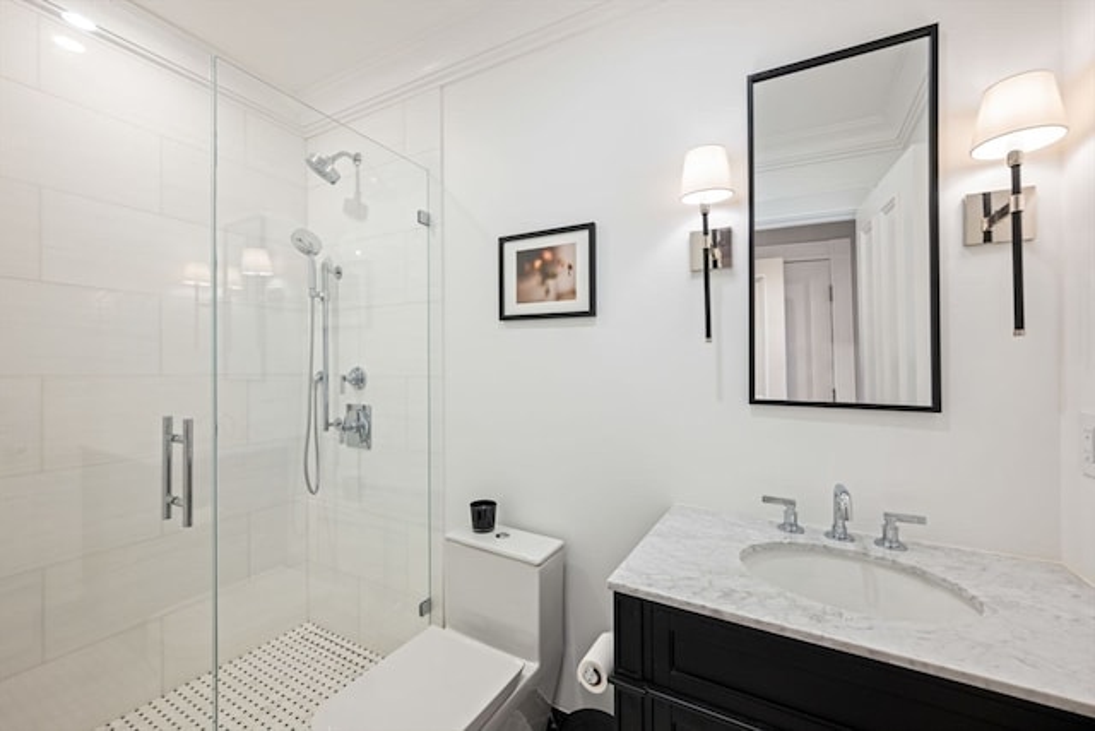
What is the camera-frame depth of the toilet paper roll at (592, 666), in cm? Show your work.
Opposite edges: (609, 631), (591, 693)
True size across the line of sight ≈ 15.9 cm
Size in the image = √((609 − 591)² + (693 − 631)²) = 65 px
Focal length ≈ 460 px
Distance from the camera = focal length × true size / size in the image = 460 × 15.9 / 65 = 112.5 cm
